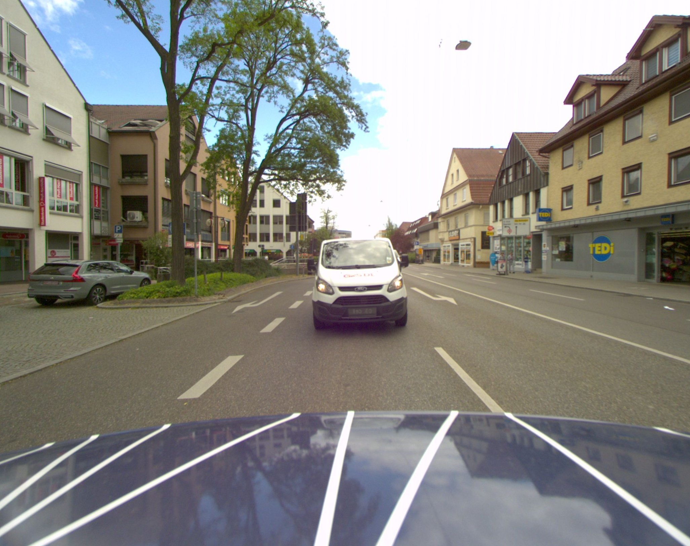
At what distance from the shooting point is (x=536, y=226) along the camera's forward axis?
22.3m

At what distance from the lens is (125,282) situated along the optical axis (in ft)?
42.8

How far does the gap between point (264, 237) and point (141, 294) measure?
4918 centimetres

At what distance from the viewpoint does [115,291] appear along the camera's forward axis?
40.9 feet

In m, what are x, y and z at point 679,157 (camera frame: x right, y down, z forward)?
(14.06, -4.81, 12.29)

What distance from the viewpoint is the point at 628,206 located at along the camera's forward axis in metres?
14.8

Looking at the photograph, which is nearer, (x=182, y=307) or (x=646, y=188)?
(x=182, y=307)

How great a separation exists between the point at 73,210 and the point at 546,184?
31.9m

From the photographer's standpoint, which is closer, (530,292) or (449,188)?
(530,292)

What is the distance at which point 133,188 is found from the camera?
24.4 m

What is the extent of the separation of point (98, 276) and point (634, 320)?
55.3 ft

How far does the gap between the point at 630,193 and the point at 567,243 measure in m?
6.22

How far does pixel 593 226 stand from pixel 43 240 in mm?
31556

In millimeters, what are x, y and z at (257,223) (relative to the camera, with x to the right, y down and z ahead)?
(-16697, -9599, 59229)

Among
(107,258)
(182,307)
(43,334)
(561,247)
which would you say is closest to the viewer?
(43,334)

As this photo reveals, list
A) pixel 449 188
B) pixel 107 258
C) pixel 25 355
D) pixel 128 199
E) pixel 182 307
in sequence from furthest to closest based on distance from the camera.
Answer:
1. pixel 449 188
2. pixel 107 258
3. pixel 128 199
4. pixel 182 307
5. pixel 25 355

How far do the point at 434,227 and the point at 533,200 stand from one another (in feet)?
128

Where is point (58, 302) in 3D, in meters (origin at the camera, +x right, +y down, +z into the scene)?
(-9.53, 0.94, 10.53)

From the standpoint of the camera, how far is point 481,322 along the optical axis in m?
7.12

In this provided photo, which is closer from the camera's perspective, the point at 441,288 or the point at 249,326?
the point at 249,326

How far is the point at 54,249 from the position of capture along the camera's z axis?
70.3ft

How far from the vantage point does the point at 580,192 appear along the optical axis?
18.0 m

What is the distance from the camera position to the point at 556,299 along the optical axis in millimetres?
10494
